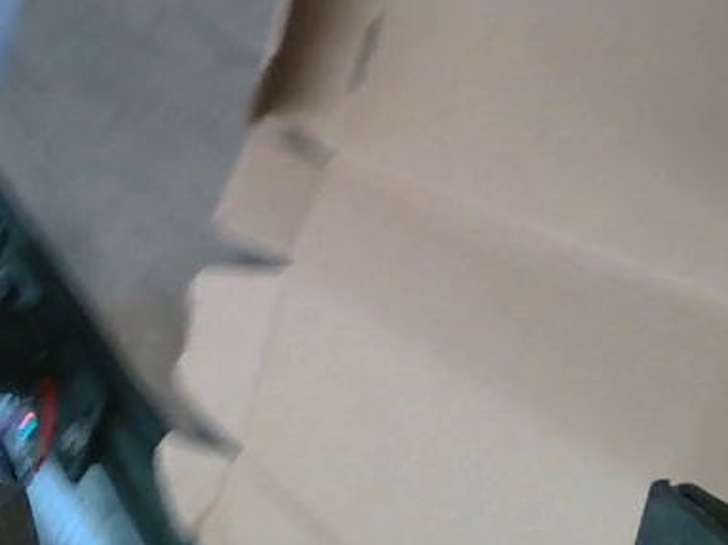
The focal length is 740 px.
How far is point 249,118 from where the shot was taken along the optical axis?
351 mm

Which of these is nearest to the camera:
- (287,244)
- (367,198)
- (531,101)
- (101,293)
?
(531,101)

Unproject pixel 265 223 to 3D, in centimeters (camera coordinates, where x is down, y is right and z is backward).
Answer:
(-2.3, -4.6, -34.0)

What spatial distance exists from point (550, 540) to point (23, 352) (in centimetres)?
34.8

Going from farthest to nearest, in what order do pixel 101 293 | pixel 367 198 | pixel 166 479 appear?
pixel 101 293, pixel 166 479, pixel 367 198

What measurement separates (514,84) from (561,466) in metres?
0.126

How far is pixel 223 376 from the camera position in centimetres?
35.0

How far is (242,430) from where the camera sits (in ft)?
1.102

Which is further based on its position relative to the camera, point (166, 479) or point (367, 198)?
point (166, 479)

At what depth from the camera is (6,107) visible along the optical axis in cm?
59.2

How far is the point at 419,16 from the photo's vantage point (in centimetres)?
28.8

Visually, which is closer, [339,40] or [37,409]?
[339,40]

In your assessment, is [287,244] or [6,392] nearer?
[287,244]

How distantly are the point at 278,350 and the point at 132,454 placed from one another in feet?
0.430

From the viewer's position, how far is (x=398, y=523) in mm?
269

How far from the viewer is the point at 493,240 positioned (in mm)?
254

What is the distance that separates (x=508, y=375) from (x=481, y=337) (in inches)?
0.64

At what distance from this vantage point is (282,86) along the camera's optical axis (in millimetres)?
341

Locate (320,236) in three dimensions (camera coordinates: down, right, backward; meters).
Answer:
(-0.015, -0.019, -0.313)

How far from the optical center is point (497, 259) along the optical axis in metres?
0.252

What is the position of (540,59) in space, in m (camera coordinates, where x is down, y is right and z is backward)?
(-0.071, 0.059, -0.248)

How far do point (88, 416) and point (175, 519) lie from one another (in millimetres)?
94

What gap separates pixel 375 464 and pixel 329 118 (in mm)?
144
